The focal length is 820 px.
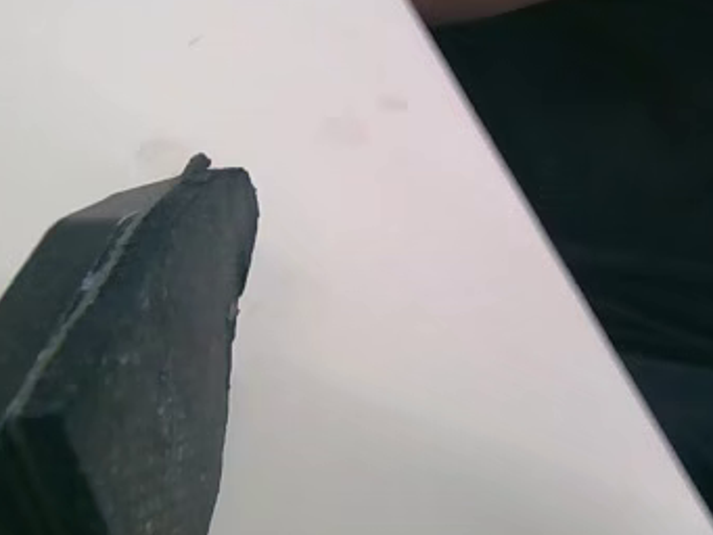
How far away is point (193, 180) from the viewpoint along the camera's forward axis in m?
0.09

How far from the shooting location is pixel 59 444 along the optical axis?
0.199 ft

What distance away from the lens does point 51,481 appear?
0.06 meters

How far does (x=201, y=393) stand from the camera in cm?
8.3

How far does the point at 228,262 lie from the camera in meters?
0.10

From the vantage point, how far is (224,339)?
0.09 meters
